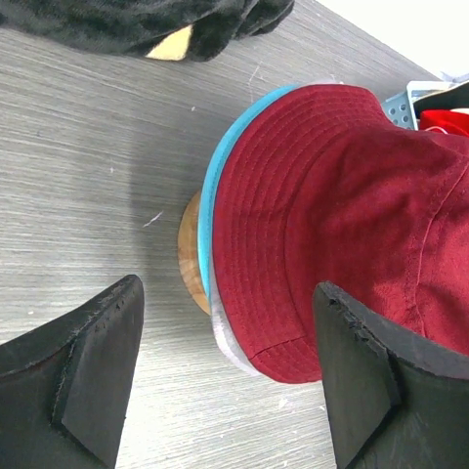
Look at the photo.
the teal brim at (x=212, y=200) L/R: left
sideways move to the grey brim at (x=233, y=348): right: 0.003 metres
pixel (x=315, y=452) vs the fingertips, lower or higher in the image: lower
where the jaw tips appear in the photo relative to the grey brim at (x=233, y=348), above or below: above
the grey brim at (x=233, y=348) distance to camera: 0.302 metres
